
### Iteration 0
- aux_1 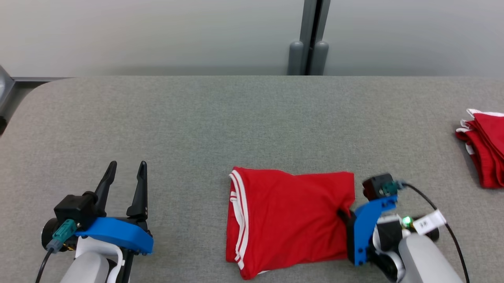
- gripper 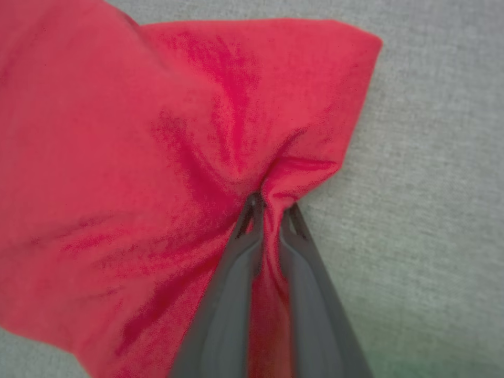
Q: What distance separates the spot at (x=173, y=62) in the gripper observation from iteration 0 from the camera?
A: approx. 11.2cm

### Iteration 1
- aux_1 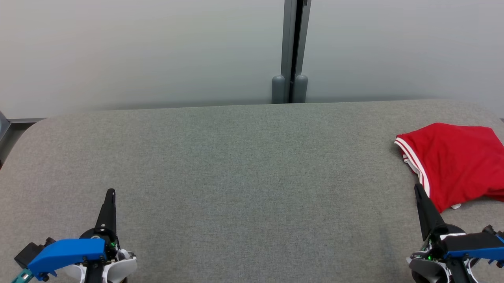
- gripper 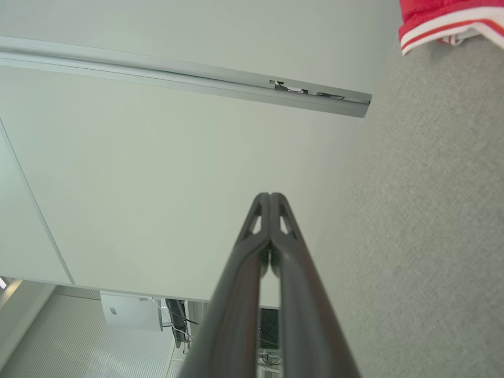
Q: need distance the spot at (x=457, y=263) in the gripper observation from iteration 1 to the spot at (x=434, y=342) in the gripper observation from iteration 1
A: approx. 6.1cm
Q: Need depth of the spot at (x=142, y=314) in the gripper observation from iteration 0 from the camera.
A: approx. 10.4cm
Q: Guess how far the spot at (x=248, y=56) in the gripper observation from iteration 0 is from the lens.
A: approx. 10.0cm
